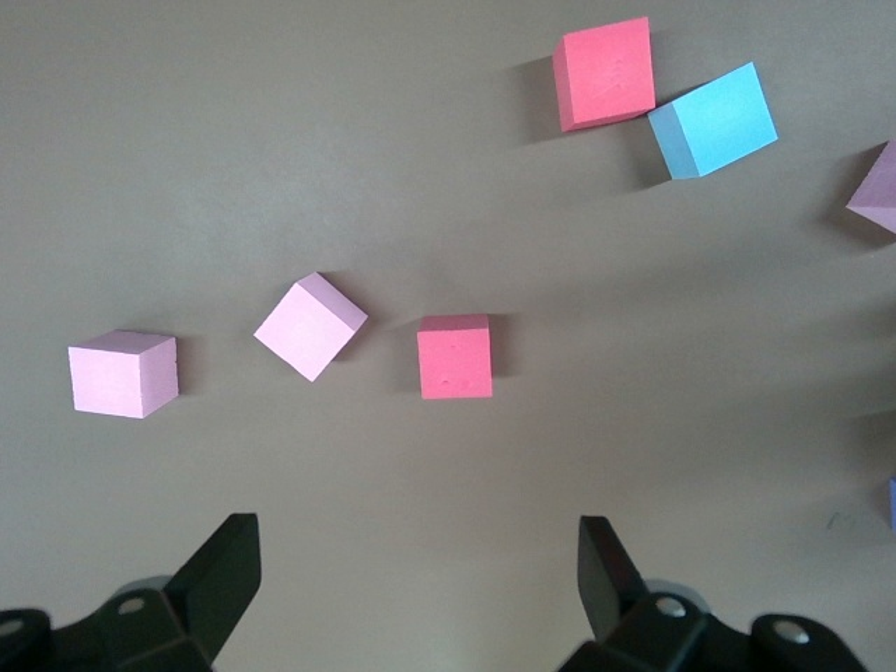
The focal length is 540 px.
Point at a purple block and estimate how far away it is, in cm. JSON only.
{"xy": [872, 199], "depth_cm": 43.9}
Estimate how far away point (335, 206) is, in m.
0.483
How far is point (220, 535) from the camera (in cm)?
13.5
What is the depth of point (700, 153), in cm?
40.0
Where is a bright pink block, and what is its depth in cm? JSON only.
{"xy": [452, 342], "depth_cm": 45.0}
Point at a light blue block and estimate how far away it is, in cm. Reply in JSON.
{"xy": [720, 122], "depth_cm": 39.4}
